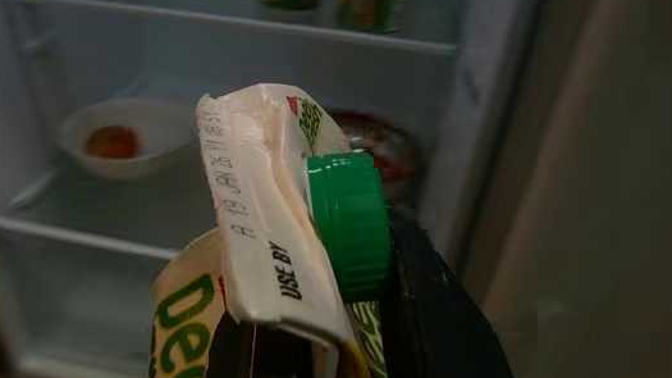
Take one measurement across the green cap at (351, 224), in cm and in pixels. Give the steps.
Physical size ≈ 2.6 cm
Opposite edges: (341, 152), (363, 302)
Size in the image = sqrt((363 - 341)^2 + (302 - 152)^2) = 152 px
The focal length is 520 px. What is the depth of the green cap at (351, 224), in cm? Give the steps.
Depth = focal length * physical size / size in the image = 520 * 2.6 / 152 = 8.9 cm
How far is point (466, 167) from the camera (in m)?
0.38
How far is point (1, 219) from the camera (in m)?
0.54
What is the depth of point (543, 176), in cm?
27.2
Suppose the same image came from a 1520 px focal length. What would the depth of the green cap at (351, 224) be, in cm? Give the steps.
Depth = focal length * physical size / size in the image = 1520 * 2.6 / 152 = 26.0 cm
